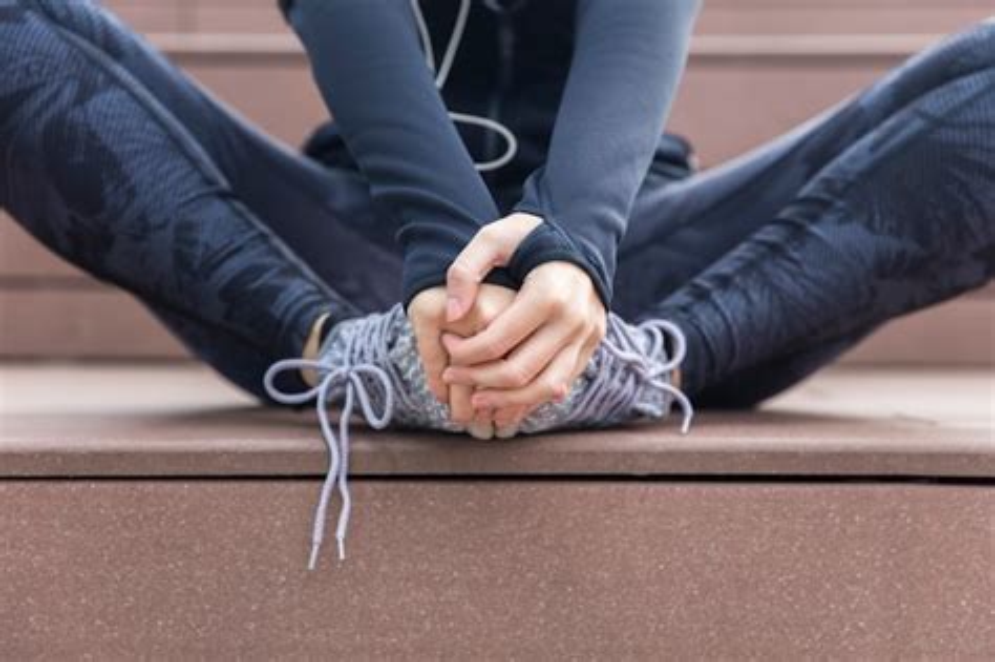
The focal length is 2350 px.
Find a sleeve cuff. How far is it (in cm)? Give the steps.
Location: (557, 251)
Edge pixels: (521, 242), (609, 280)
Size in the image = √((609 − 521)² + (280 − 242)²) = 96 px
Real size ≈ 7.8 cm
Distance from the camera = focal length × real size / size in the image = 2350 × 7.8 / 96 = 190.9 cm
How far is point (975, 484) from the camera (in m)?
2.019
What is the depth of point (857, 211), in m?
2.199
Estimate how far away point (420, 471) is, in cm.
199.8
